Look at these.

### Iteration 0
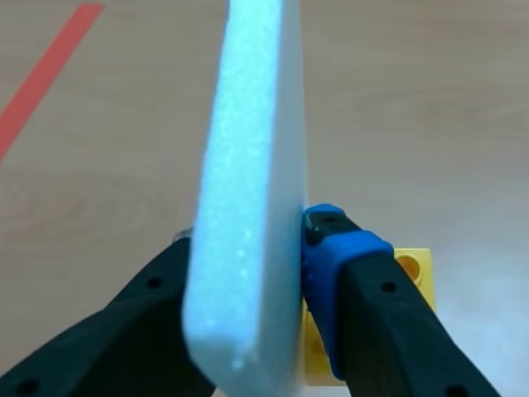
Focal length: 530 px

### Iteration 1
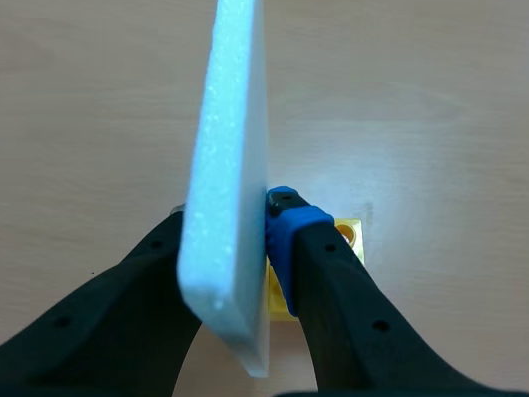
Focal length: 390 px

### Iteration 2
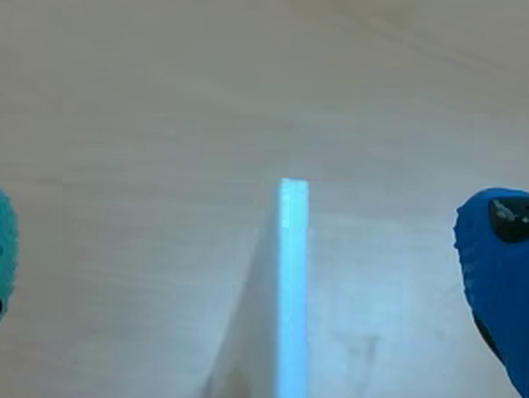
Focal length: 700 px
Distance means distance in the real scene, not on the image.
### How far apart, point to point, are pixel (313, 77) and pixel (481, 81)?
78 mm.

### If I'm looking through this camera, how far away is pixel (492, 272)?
112 mm.

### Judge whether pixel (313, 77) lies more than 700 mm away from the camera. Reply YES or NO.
NO.

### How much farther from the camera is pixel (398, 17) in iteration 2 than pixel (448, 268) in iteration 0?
58 mm.

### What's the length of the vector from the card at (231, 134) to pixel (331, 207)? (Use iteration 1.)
120 mm.

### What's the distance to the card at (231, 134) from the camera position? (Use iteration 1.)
66 mm.

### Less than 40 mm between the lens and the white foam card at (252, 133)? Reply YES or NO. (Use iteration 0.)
NO.

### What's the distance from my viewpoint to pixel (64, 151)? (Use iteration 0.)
337 mm.

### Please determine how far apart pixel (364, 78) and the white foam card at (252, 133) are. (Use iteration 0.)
304 mm.

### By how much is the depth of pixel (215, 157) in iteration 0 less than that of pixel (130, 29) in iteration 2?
225 mm.

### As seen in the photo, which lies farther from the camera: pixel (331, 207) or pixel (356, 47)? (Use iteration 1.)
Pixel (356, 47).

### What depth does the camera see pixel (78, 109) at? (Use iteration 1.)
186 mm.

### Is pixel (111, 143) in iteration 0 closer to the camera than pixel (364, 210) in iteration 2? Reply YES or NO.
NO.

